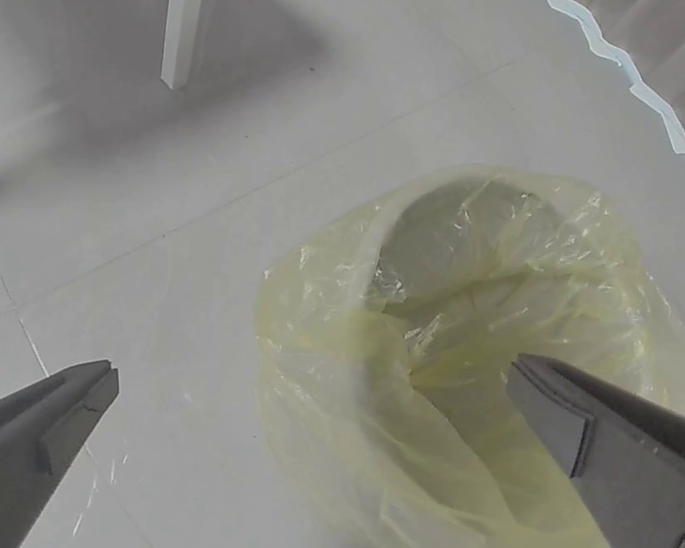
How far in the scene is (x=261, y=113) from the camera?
0.50m

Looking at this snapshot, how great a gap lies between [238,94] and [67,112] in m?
0.21

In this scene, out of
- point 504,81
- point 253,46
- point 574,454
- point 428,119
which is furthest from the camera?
point 504,81

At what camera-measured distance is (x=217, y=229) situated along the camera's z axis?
1.435 feet

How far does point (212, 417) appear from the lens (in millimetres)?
384

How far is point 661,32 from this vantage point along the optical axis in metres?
0.95

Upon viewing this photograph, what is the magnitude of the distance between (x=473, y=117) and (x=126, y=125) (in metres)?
0.53

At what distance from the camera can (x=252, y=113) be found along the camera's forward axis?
1.632 feet

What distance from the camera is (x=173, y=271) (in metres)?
0.41

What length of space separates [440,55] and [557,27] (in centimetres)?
56.0

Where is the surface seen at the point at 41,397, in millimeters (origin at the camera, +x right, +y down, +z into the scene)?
(-57, 27, 74)

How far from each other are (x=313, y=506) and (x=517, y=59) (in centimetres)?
87.4

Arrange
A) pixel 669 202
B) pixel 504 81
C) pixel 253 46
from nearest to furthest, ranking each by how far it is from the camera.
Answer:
pixel 253 46, pixel 504 81, pixel 669 202

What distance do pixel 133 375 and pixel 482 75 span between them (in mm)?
735

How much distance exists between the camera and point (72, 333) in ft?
1.16

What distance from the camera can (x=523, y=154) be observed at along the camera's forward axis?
2.259 ft

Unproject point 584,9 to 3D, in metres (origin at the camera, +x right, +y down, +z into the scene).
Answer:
(0.771, -0.754, 1.061)

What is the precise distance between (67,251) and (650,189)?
42.28 inches

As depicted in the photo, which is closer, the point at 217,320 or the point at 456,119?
the point at 217,320

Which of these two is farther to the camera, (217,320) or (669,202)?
(669,202)

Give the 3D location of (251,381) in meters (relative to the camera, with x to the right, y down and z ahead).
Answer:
(-0.083, 0.103, 0.409)

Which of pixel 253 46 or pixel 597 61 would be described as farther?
pixel 597 61

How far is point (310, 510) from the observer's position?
394 millimetres
